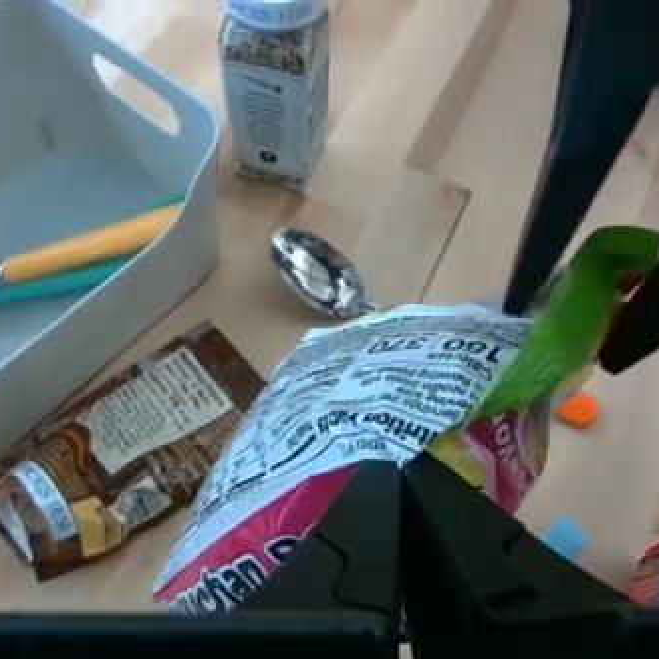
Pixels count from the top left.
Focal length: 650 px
Is the right half of the image free of the food packet at [110, 465]? yes
A card covers exactly one half of the image, right or left. Which half must it be if the orange handle at [126, 237] is hidden? left
